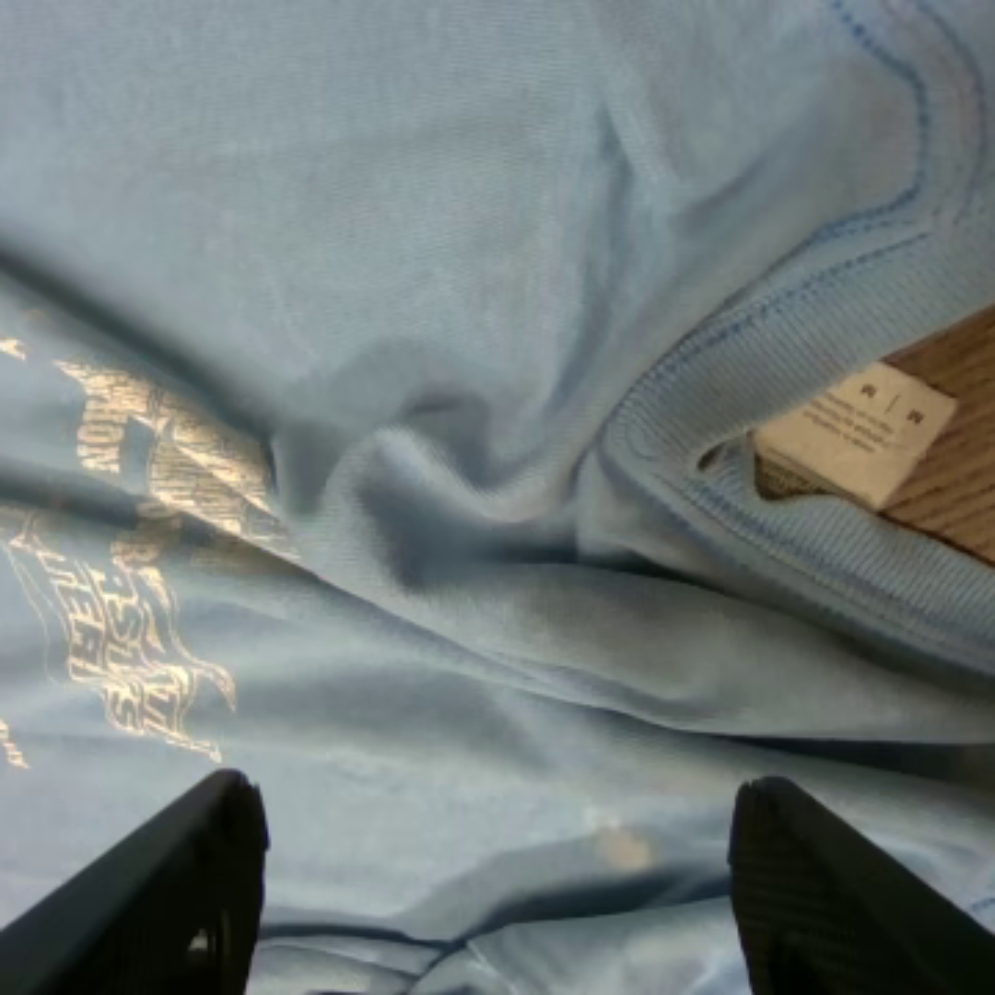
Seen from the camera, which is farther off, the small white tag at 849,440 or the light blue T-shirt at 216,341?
the light blue T-shirt
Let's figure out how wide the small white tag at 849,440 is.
2.3 cm
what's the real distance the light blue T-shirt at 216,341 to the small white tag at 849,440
13.0 cm
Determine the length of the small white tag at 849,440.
3.4 cm
